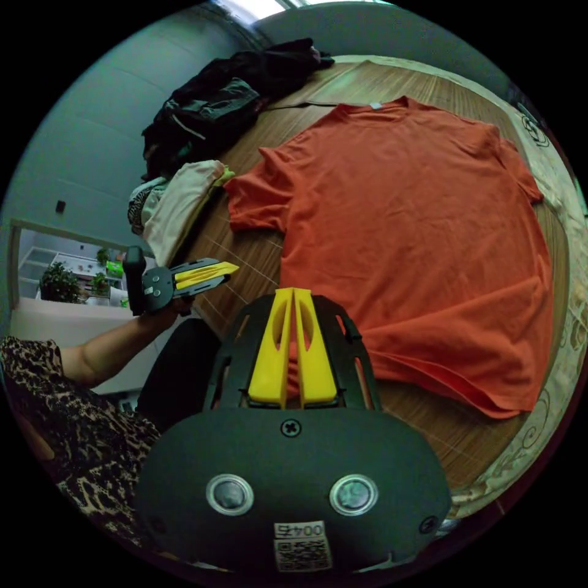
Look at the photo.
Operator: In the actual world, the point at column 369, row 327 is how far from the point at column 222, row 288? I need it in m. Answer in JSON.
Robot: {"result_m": 0.291}
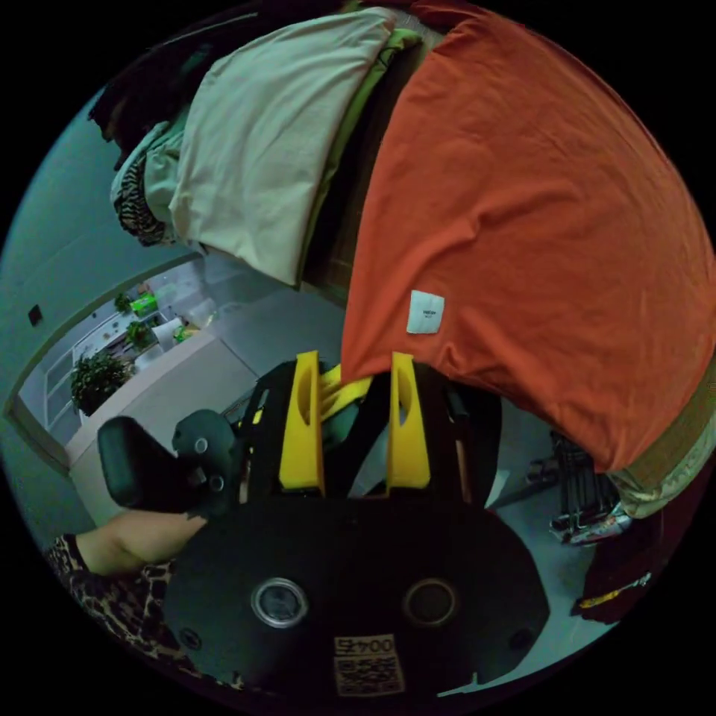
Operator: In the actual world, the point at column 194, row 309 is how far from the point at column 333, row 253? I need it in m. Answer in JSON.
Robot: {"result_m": 2.337}
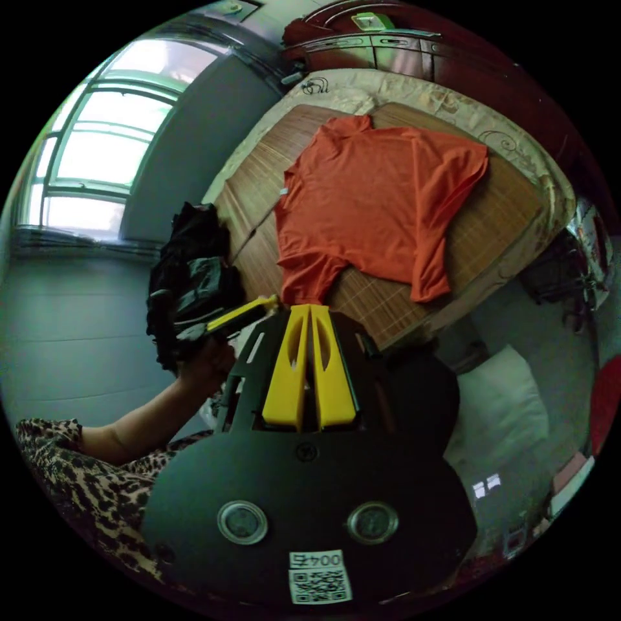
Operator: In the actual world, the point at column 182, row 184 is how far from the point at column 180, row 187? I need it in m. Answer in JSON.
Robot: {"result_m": 0.035}
